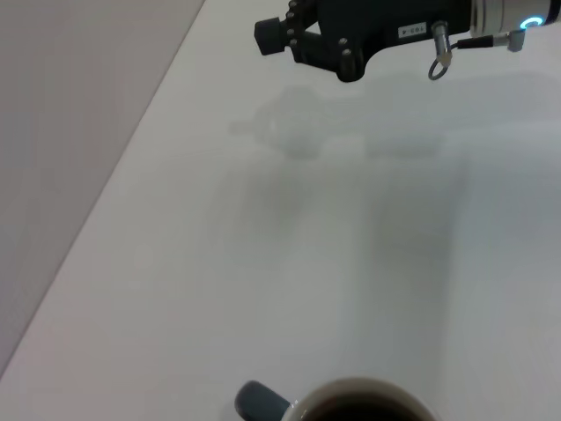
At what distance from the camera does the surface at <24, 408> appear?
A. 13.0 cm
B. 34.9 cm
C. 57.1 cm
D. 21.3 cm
B. 34.9 cm
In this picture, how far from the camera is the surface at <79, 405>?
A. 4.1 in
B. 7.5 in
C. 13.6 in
C. 13.6 in
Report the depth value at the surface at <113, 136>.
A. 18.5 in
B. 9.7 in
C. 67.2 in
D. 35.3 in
A. 18.5 in
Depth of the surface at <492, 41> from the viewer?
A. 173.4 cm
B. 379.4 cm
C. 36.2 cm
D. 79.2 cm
C. 36.2 cm
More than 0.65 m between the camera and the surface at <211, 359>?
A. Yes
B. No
B. No
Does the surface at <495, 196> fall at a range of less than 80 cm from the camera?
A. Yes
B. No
A. Yes
